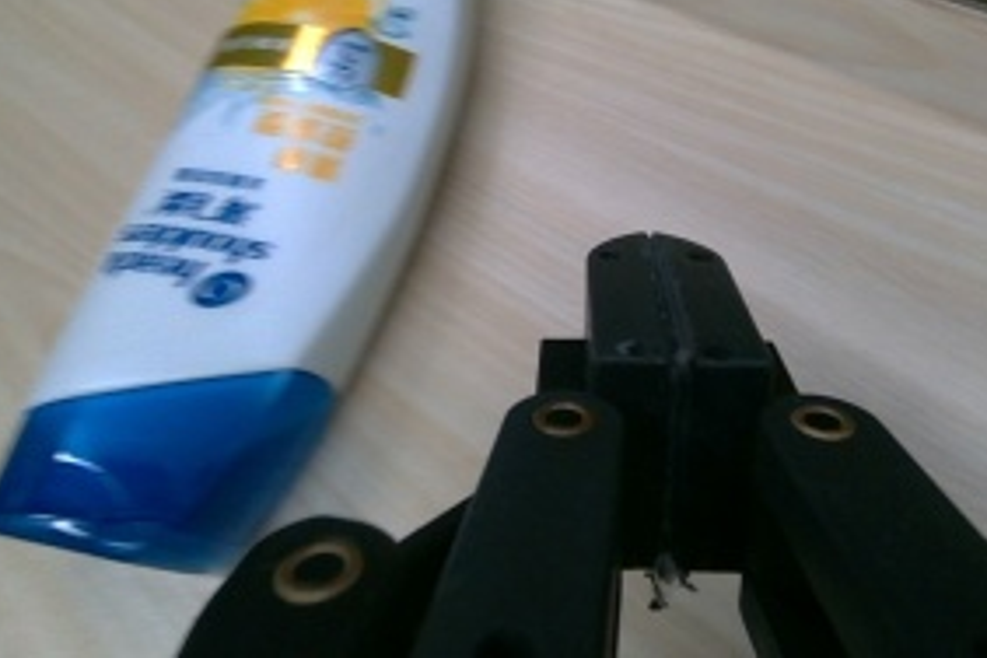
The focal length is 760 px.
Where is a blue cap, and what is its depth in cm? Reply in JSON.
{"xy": [148, 474], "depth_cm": 12.8}
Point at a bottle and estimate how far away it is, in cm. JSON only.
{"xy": [225, 316], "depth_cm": 14.0}
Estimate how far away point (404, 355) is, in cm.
16.5
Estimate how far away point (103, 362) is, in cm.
13.4
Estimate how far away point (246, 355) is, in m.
0.14
